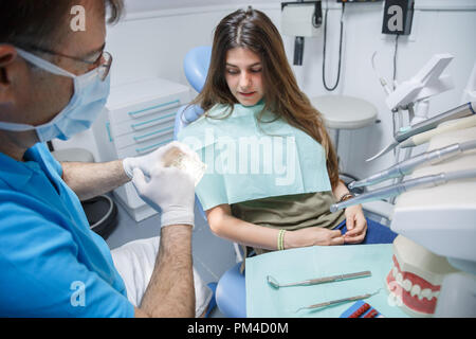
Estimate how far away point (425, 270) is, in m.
0.562
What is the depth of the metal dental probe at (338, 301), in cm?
65.0
